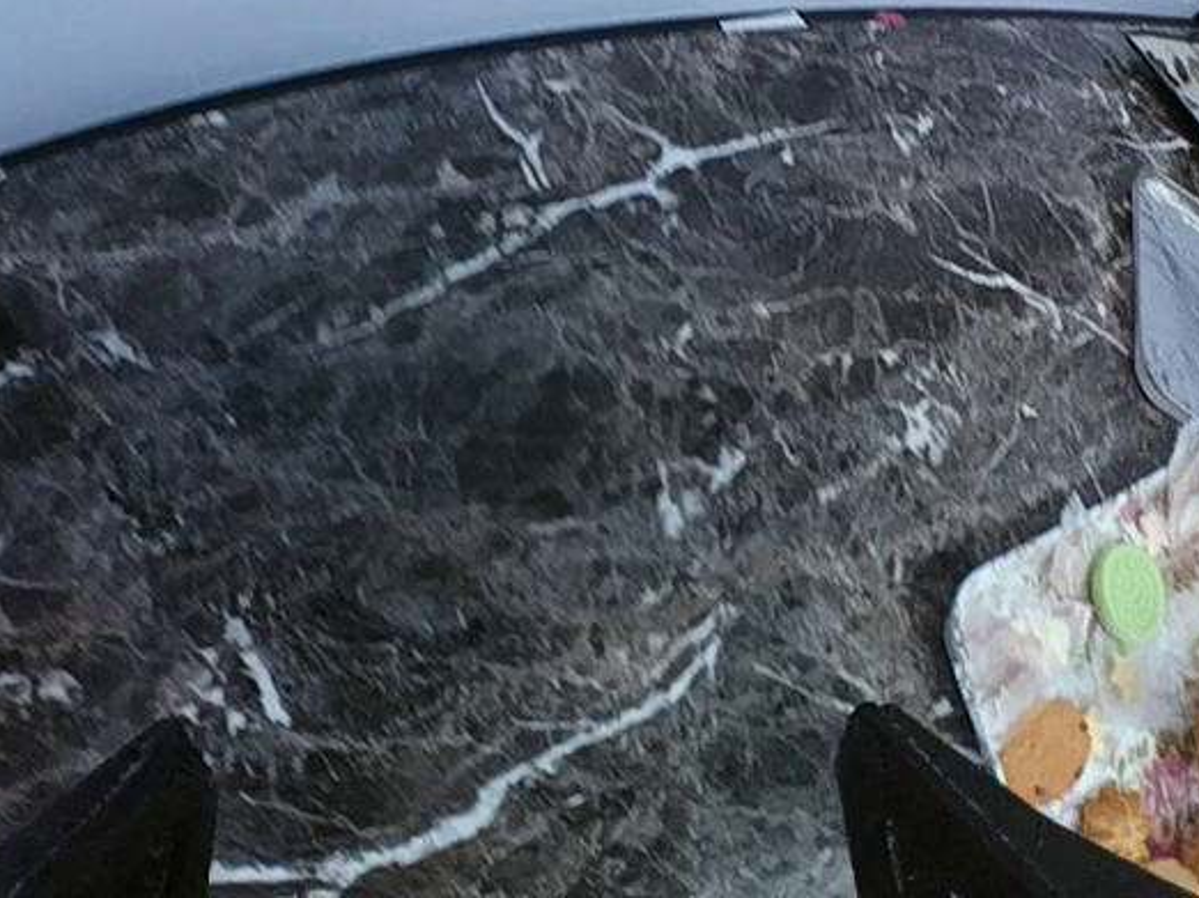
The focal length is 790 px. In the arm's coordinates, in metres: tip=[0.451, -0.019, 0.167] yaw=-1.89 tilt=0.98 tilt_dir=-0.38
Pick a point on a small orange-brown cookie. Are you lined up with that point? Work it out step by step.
Small orange-brown cookie: pixel (1043, 759)
Spot straight below the gripper: (483, 781)
Error right in the image ≈ 0.204 m
Error up in the image ≈ -0.017 m, after correcting for the viewing angle (in raw pixels, the point is above the landing spot)
Image right, in the arm's axes = (cos(yaw), sin(yaw)) = (cos(-1.89), sin(-1.89)) = (-0.314, -0.949)
Image up, in the arm's axes = (-sin(yaw), cos(yaw)) = (0.949, -0.314)
Move = error right × image right + error up × image up = 0.204 × (-0.314, -0.949) + (-0.017) × (0.949, -0.314) = (-0.080, -0.188) m
Goal = tip + move = (0.451, -0.019) + (-0.080, -0.188) = (0.371, -0.207) m
Distance to move = √((-0.080)² + (-0.188)²) = 0.204 m
Lined up (within 0.02 m)? 0.204 ≥ 0.02, so no
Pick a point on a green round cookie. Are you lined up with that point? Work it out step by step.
Green round cookie: pixel (1124, 575)
Spot straight below the gripper: (483, 781)
Error right in the image ≈ 0.266 m
Error up in the image ≈ 0.049 m
Image right, in the arm's axes = (cos(yaw), sin(yaw)) = (cos(-1.89), sin(-1.89)) = (-0.314, -0.949)
Image up, in the arm's axes = (-sin(yaw), cos(yaw)) = (0.949, -0.314)
Move = error right × image right + error up × image up = 0.266 × (-0.314, -0.949) + 0.049 × (0.949, -0.314) = (-0.037, -0.268) m
Goal = tip + move = (0.451, -0.019) + (-0.037, -0.268) = (0.414, -0.287) m
Distance to move = √((-0.037)² + (-0.268)²) = 0.271 m
Lined up (within 0.02 m)? 0.271 ≥ 0.02, so no
